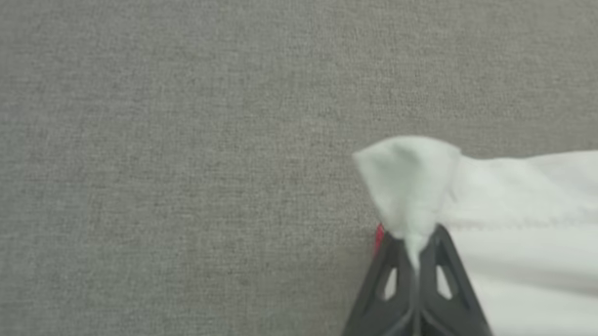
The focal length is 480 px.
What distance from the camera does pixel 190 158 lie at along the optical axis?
0.682 feet

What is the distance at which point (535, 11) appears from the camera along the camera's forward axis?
264mm

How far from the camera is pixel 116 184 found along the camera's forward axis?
7.97 inches

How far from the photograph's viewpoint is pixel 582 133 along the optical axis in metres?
0.217

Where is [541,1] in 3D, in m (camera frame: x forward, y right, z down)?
(0.270, 0.144, -0.101)

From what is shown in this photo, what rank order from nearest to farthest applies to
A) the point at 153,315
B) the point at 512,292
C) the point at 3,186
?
the point at 512,292
the point at 153,315
the point at 3,186

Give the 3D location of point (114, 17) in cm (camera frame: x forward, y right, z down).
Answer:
(24.9, -8.4, -7.0)

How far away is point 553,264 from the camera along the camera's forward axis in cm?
14.6

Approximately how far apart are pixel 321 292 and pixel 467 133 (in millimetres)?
101

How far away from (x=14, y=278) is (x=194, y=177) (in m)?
0.070

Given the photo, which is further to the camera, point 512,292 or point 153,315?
point 153,315

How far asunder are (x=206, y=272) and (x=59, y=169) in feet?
0.238

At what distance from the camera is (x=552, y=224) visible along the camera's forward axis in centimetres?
15.3

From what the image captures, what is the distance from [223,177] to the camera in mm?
203

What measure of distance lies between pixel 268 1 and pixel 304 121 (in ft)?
0.252

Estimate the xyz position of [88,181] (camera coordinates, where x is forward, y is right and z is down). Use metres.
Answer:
(0.203, -0.080, 0.006)

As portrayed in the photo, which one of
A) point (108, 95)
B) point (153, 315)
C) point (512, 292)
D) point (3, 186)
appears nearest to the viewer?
point (512, 292)

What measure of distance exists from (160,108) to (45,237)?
67 millimetres

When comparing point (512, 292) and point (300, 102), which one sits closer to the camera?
point (512, 292)

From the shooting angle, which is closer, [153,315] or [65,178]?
[153,315]

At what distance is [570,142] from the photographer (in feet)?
0.703

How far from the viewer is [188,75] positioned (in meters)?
0.230

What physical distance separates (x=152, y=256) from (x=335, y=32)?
137 millimetres
